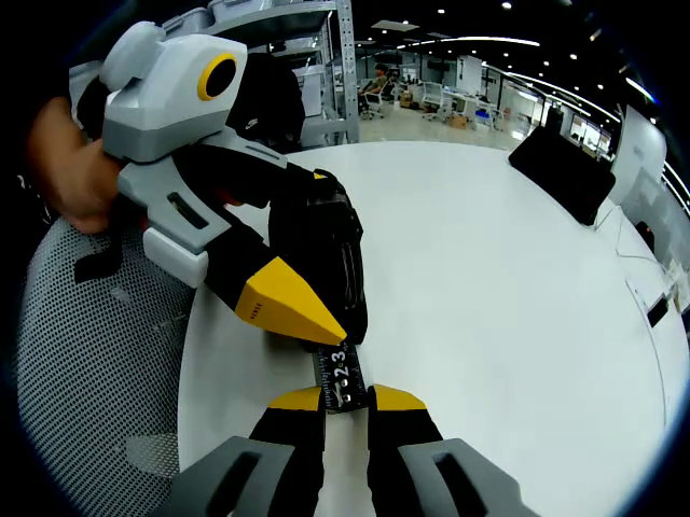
whether point <385, 170> is farther from the viewer than point <357, 400>
(a) No (b) Yes
b
Along the viewing direction, how far away is the blade seen at <342, 372>?
(a) 11.4cm (b) 47.5cm (c) 23.3cm (d) 5.6cm
a
Would you say point <417, 353> lies more than 10cm from where the camera is?
(a) No (b) Yes
b
Which object lies further away from the lens, point <475, 335> or point <443, 414>?
(a) point <443, 414> (b) point <475, 335>
b
